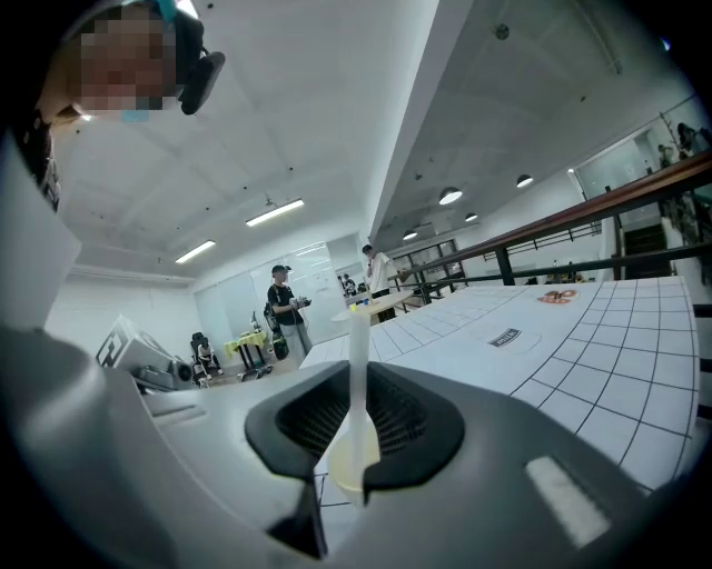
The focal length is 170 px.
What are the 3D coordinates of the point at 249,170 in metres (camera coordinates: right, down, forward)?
(-2.051, -2.093, 2.525)

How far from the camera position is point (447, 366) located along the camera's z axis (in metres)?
0.319

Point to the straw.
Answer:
(358,356)

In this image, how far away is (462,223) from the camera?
18.927 feet

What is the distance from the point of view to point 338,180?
3.691 metres

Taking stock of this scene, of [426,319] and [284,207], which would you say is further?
[284,207]

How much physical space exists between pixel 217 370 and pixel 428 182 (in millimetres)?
7611

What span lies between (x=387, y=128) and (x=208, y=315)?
5.795 meters

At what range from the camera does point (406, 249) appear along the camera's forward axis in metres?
6.088

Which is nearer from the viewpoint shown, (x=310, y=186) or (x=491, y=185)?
(x=310, y=186)

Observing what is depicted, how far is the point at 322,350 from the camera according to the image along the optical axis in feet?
2.441

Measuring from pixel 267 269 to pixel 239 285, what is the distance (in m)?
0.921

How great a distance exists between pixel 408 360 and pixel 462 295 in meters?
0.607

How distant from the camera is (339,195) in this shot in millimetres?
4073

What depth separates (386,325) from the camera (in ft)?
2.653

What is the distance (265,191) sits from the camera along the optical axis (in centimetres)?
320.4

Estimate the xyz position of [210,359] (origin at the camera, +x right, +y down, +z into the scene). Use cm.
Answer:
(-362.9, 195.4, 313.1)

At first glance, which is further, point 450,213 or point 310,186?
point 450,213
